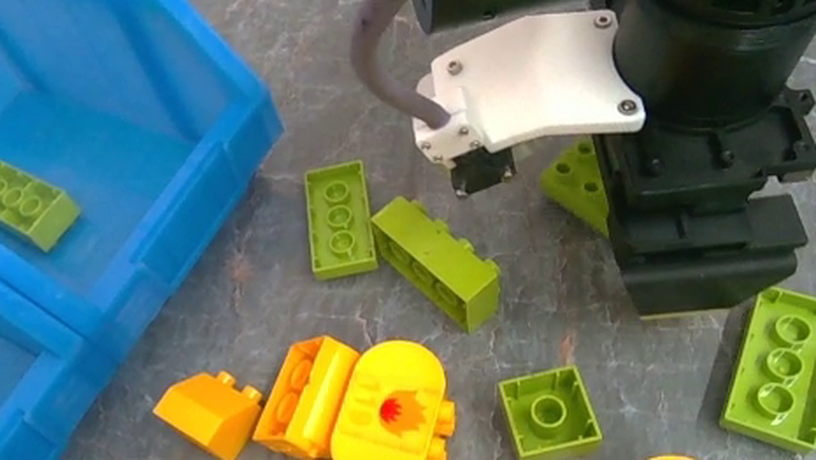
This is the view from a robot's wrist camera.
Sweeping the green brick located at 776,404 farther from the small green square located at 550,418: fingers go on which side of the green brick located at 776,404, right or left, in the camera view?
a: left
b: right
a
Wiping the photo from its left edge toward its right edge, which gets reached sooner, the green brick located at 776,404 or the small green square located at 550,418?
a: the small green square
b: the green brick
a
